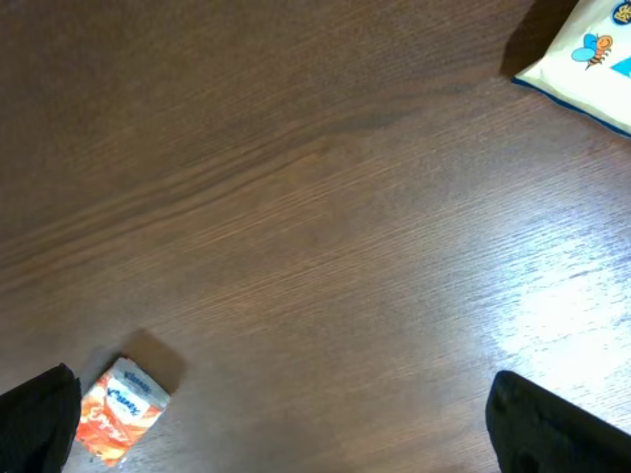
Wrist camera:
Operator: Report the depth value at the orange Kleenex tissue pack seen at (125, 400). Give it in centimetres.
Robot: Approximately 33.3 centimetres
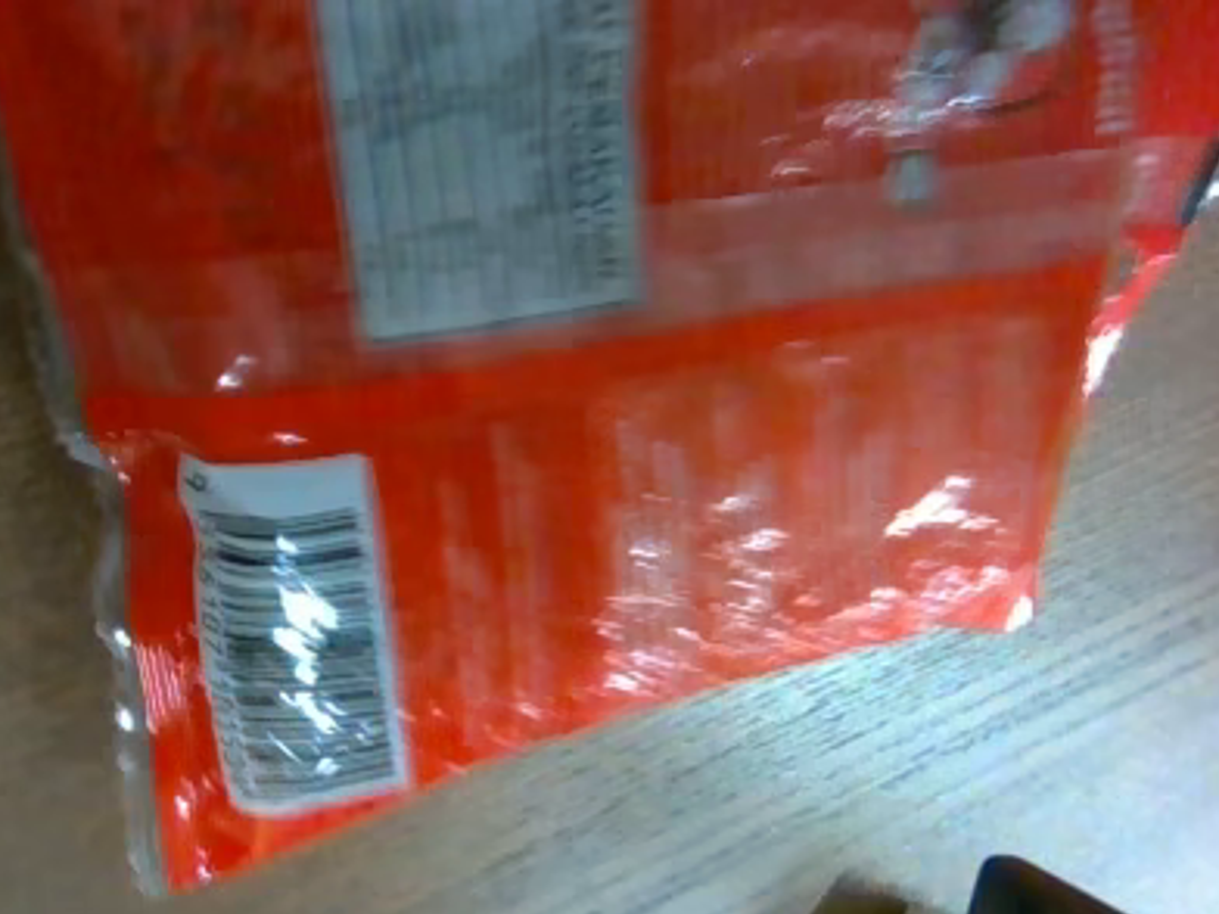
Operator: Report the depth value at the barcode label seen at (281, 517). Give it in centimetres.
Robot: Approximately 10.1 centimetres
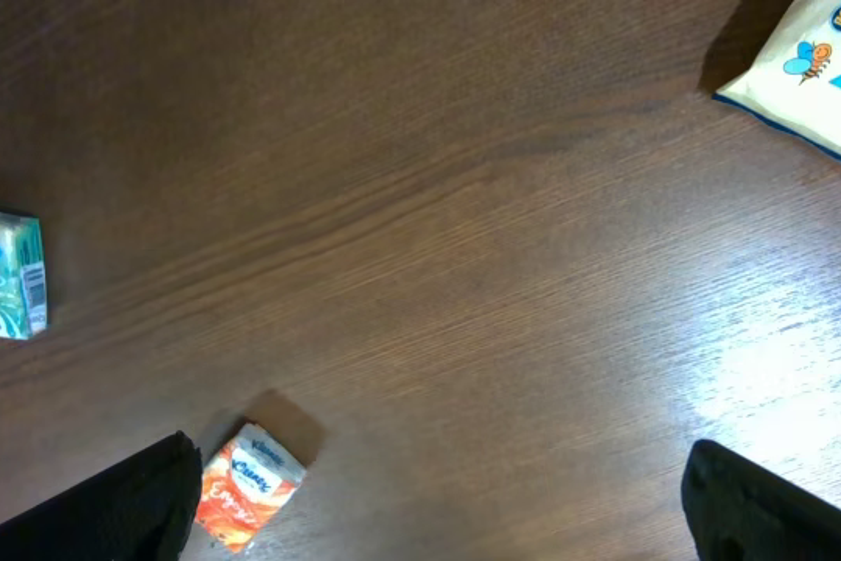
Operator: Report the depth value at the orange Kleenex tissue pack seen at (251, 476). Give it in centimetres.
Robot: Approximately 33.4 centimetres
